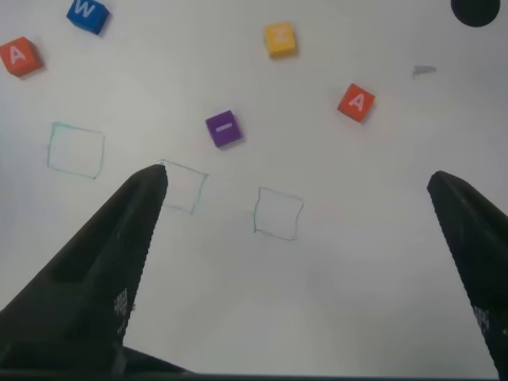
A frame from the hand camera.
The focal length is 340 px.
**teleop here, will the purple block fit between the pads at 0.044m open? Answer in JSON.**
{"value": true}

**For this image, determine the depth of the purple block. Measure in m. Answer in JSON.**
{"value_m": 0.363}

